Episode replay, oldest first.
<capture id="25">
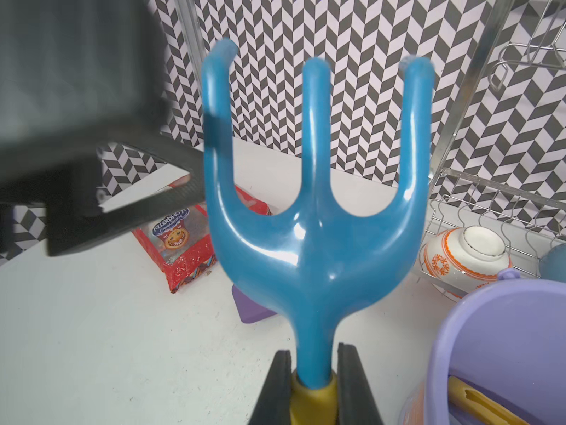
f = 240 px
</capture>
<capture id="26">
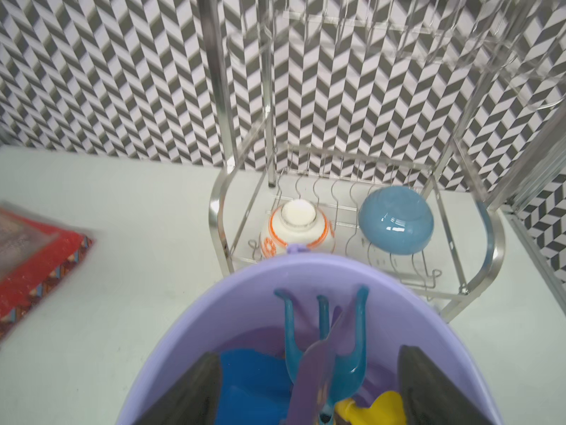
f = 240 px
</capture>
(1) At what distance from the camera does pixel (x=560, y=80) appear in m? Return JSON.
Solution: {"value_m": 0.372}
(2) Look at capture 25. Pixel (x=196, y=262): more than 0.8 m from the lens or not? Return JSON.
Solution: {"value": false}
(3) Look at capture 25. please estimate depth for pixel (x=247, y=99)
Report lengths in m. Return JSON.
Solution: {"value_m": 0.662}
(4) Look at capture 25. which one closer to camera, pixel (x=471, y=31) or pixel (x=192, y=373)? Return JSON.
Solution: {"value": "pixel (x=192, y=373)"}
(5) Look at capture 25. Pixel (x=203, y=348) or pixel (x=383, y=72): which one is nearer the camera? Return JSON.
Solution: {"value": "pixel (x=203, y=348)"}
